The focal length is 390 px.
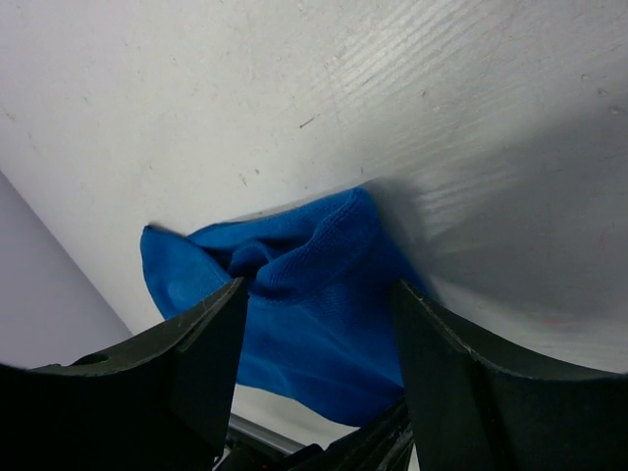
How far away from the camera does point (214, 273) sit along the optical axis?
0.837ft

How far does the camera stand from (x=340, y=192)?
0.521 feet

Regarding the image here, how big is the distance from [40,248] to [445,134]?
795 mm

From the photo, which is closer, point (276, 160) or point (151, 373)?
point (151, 373)

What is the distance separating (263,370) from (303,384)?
0.052 m

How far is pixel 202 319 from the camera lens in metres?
0.100

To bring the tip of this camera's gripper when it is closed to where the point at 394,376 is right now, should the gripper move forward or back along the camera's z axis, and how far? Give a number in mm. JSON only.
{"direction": "forward", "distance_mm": 35}

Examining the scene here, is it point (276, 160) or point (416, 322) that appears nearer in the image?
point (416, 322)

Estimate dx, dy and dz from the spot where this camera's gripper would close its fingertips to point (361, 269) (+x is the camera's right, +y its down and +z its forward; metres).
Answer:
(0.018, -0.007, 0.008)

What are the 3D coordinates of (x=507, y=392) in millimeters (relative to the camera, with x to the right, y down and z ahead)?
(28, 22, 57)

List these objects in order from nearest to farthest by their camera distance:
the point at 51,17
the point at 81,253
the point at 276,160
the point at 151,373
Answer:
the point at 151,373, the point at 276,160, the point at 51,17, the point at 81,253

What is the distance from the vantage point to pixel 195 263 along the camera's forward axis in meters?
0.275

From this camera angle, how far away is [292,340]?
0.229 m

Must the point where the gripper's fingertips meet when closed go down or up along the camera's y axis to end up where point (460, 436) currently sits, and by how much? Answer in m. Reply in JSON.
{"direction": "down", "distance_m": 0.021}

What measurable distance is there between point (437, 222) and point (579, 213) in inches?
1.76

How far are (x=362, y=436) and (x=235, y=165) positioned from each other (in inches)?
5.78

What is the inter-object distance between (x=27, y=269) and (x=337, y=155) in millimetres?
747

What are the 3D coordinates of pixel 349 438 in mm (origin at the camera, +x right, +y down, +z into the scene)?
(13, 94, 184)

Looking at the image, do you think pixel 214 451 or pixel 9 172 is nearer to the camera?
pixel 214 451

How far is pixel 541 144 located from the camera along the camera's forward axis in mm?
103

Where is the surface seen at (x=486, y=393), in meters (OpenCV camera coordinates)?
(0.028, 0.026, 0.064)

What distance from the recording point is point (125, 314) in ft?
2.196

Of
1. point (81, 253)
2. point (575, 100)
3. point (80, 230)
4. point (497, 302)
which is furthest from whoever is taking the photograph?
point (81, 253)

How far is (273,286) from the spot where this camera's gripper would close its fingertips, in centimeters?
3.7

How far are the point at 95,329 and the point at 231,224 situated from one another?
0.639 m

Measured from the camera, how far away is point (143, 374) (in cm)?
6.4

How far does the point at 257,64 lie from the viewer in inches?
5.96
